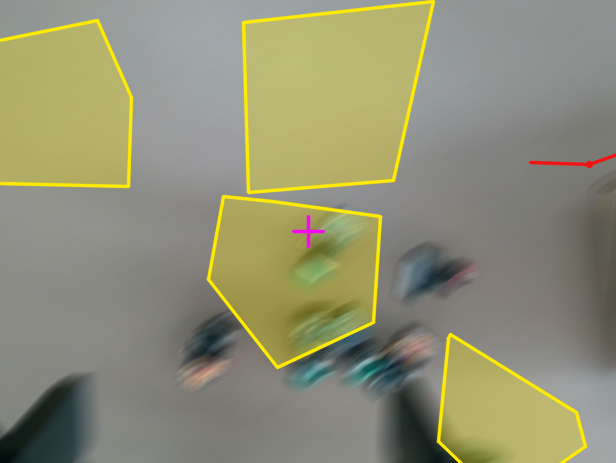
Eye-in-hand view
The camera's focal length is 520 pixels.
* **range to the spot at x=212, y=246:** 570 millimetres
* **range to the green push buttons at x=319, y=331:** 566 millimetres
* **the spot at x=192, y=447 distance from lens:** 618 millimetres
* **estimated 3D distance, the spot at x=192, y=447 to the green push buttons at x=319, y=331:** 218 millimetres
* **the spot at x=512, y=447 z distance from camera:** 653 millimetres
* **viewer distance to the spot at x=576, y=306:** 621 millimetres
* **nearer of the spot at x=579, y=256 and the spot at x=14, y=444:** the spot at x=14, y=444
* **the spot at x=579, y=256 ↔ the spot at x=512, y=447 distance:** 246 millimetres
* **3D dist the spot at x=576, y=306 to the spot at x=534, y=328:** 56 millimetres
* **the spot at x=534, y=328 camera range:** 623 millimetres
